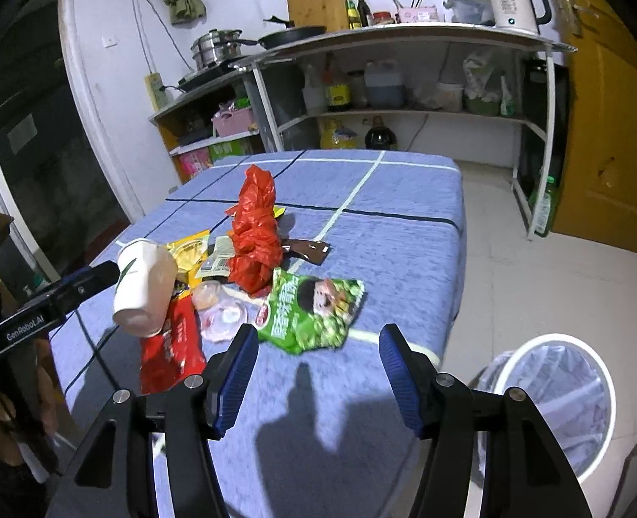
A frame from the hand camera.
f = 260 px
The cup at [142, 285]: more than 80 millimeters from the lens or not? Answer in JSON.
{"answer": true}

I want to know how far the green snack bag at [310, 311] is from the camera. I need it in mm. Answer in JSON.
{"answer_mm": 186}

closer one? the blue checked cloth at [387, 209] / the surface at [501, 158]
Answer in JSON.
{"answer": "blue checked cloth at [387, 209]"}

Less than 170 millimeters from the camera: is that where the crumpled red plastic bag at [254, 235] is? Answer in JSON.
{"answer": false}

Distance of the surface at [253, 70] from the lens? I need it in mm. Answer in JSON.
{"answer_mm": 761}

